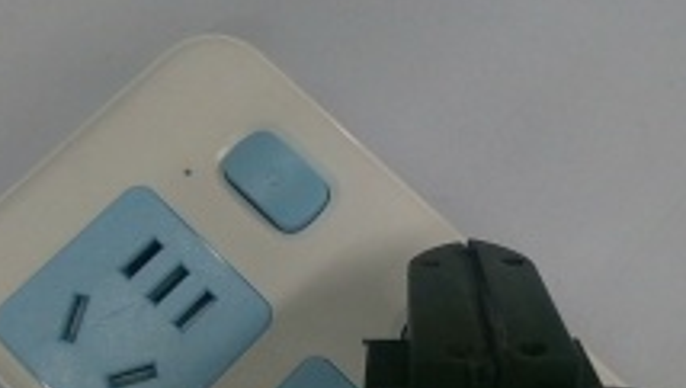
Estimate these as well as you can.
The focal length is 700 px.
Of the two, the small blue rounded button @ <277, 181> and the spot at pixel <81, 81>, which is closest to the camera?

small blue rounded button @ <277, 181>

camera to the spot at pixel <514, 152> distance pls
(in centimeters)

15.5

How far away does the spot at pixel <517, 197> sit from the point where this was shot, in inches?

6.0

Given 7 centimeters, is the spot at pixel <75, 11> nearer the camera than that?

No.

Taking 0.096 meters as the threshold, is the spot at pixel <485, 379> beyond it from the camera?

No.

